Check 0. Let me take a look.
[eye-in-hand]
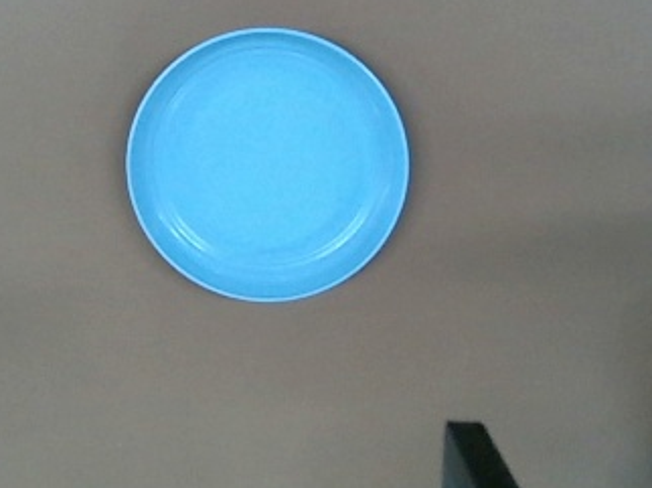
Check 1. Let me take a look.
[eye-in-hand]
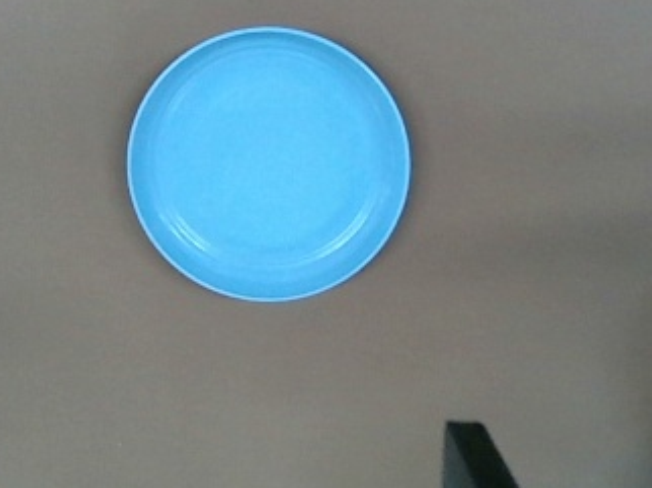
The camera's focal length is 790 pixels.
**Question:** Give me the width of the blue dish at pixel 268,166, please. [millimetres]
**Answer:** Somewhere near 200 millimeters.

